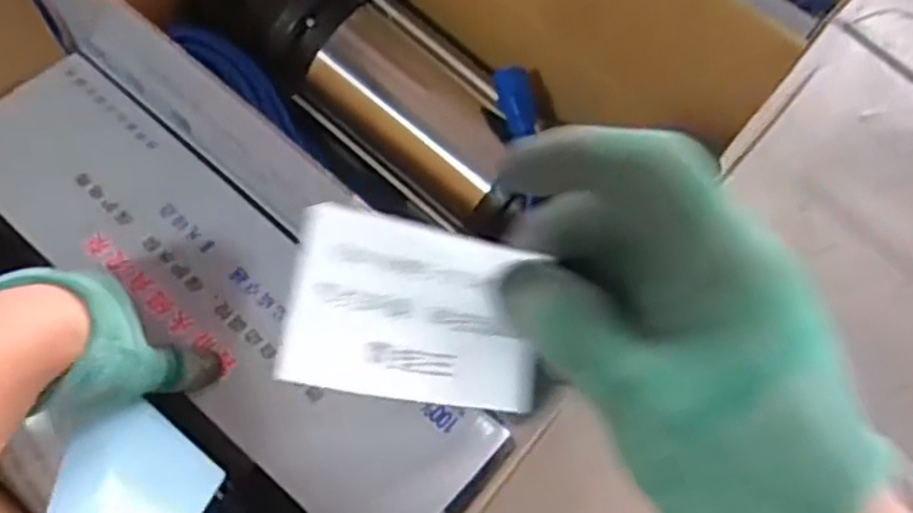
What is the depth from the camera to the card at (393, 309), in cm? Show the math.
Edge pixels: (285, 311), (536, 355)
Actual size across the view: about 8.4 cm
Apparent size = sqrt((536 - 285)^2 + (355 - 311)^2) = 255 px
Focal length: about 800 px
Depth = focal length * actual size / apparent size = 800 * 8.4 / 255 = 26.4 cm
